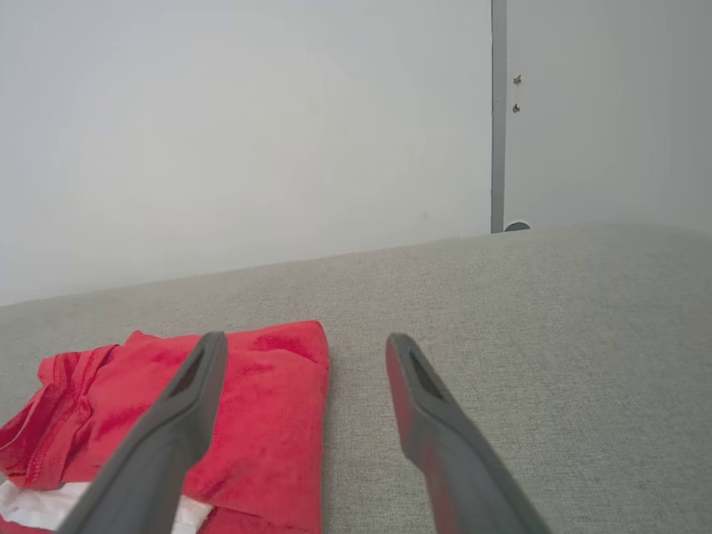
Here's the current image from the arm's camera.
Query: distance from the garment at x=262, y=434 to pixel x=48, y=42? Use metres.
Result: roughly 0.643m
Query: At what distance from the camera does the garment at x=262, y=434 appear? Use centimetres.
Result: 20.5cm.
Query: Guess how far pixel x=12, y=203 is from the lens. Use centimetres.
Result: 63.8cm.
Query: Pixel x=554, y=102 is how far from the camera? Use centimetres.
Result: Looks like 59.2cm.
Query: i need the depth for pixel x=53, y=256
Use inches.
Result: I'd say 27.3in.
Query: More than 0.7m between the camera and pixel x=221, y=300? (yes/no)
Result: No.
